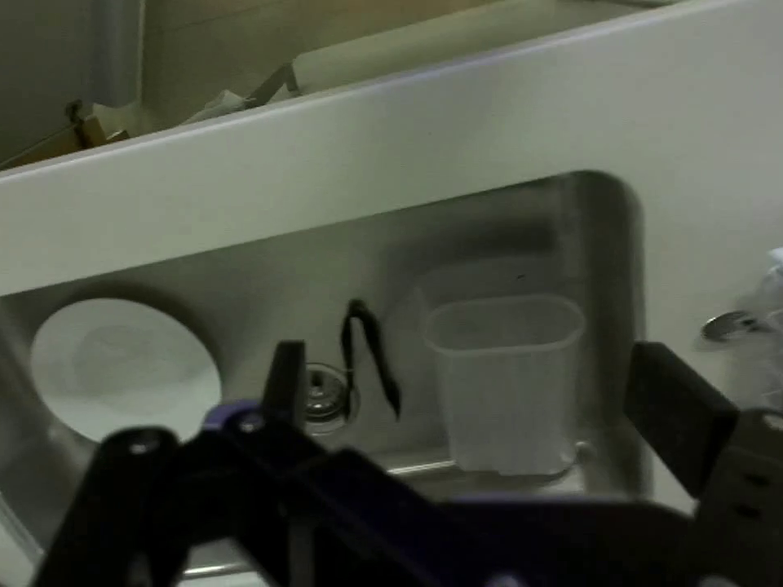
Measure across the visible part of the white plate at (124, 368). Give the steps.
Real size ~ 23.6 cm
Edges: (32, 373), (213, 363)
Size in pixels = sqrt((213 - 32)**2 + (373 - 363)**2) = 181 px
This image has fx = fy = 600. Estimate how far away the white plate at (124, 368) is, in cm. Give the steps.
Depth = focal length * real size / size in pixels = 600 * 23.6 / 181 = 78.2 cm
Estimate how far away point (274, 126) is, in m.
0.474
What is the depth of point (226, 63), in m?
1.331
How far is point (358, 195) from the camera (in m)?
0.493
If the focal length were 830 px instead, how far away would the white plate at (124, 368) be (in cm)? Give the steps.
Depth = focal length * real size / size in pixels = 830 * 23.6 / 181 = 108.2 cm
